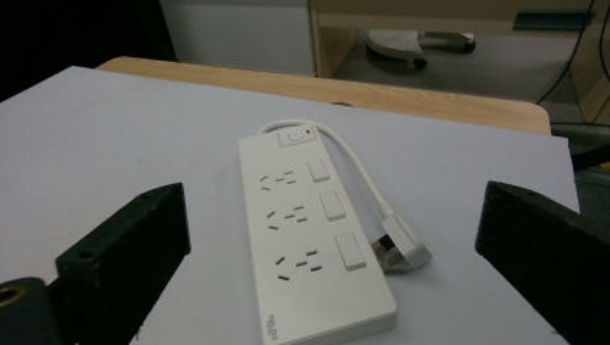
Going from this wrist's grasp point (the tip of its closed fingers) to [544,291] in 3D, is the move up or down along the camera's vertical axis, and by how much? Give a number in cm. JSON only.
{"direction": "down", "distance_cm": 2.2}

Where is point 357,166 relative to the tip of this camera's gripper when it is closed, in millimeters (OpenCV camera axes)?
(40, -12, 175)

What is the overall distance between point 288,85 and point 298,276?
358mm

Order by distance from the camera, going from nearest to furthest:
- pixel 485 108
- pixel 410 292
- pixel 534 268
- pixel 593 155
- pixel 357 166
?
1. pixel 534 268
2. pixel 410 292
3. pixel 357 166
4. pixel 485 108
5. pixel 593 155

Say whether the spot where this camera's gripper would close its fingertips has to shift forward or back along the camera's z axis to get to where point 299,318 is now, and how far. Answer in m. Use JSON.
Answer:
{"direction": "forward", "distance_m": 0.080}

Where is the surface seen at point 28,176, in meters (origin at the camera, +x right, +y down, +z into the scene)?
(-0.332, 0.005, 0.373)

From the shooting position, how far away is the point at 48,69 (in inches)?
41.33

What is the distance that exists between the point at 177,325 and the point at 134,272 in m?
0.18

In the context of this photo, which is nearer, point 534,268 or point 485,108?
point 534,268

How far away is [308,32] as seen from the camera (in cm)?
147.2

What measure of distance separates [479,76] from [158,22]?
155.0 cm

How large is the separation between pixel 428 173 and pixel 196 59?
180.7 cm

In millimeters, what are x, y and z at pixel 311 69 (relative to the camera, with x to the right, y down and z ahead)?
(36, -527, 1606)

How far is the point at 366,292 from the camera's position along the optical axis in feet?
0.65

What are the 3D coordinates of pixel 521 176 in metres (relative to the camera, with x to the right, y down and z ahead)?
(0.200, 0.004, 0.286)

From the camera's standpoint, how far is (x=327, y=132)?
35.6 centimetres

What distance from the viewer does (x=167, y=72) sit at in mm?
589

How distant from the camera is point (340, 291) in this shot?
0.663ft

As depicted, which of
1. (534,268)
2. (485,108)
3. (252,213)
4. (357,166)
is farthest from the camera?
(485,108)

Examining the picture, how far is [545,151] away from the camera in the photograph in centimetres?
30.3

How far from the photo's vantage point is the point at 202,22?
1.62 meters

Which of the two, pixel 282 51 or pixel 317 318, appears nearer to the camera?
pixel 317 318

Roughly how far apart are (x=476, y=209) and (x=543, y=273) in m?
0.21

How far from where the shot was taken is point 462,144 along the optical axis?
0.33 m

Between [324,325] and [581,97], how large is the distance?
5.593 ft

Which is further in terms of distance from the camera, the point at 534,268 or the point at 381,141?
the point at 381,141

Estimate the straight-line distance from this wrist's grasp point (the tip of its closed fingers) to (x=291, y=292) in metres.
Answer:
0.12
